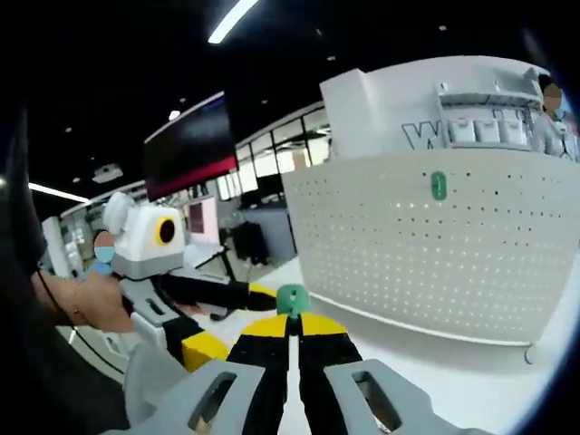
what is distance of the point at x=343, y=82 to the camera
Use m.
2.212 metres
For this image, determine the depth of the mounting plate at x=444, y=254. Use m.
0.251 metres
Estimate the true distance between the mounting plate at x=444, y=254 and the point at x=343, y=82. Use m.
2.951 metres
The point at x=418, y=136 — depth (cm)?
200.4 centimetres
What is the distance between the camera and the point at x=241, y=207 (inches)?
117.3 inches
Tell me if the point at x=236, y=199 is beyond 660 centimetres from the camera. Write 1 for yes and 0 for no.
0
